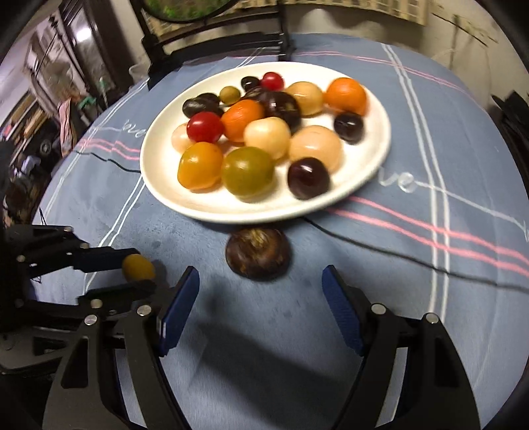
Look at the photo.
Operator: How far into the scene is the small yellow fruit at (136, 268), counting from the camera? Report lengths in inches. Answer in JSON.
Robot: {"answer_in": 4.9}
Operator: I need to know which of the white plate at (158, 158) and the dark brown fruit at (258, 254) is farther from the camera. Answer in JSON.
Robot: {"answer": "white plate"}
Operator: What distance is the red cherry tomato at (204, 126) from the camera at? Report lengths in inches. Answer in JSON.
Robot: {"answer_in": 6.2}
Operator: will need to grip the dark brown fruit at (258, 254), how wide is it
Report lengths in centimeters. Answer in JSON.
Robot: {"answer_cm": 4.3}
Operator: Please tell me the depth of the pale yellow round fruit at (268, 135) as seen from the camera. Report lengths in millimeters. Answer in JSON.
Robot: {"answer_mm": 150}
